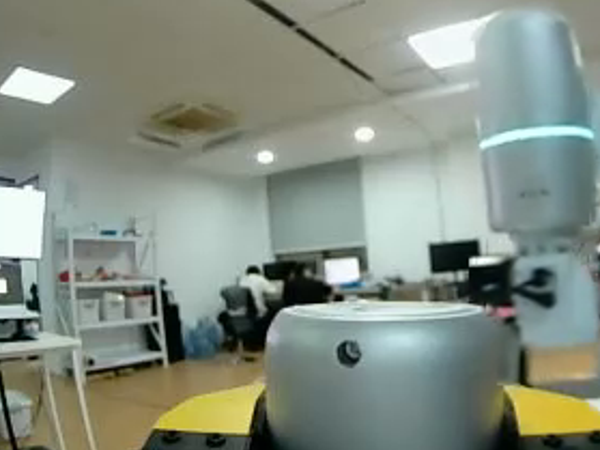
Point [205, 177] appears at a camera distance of 5.88 m.
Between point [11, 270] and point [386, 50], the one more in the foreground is point [11, 270].
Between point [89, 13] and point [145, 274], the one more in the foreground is point [89, 13].
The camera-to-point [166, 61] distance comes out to 3.27 m.
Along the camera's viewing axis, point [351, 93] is 4.12 m out.
